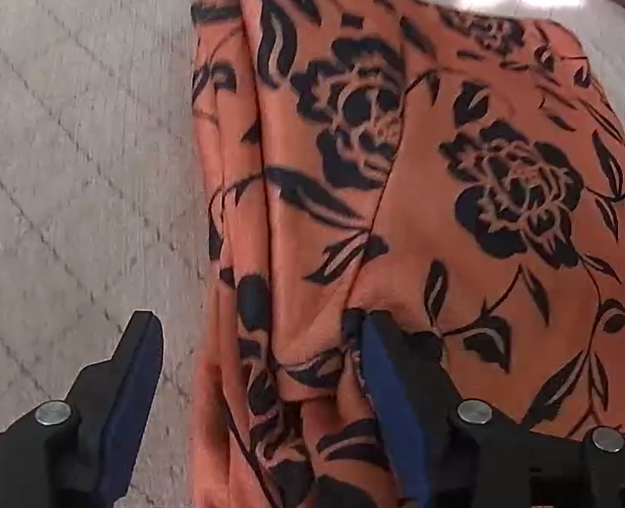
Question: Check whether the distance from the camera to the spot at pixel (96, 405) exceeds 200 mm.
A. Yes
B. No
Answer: B.

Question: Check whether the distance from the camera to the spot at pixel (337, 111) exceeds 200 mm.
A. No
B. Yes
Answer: A.

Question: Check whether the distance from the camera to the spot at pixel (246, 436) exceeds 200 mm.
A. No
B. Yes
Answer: A.

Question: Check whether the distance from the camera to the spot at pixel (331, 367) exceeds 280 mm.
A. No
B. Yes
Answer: A.

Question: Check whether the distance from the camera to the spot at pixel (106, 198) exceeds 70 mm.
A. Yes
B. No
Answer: A.

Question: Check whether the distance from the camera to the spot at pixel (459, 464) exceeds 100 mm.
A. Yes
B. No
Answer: B.

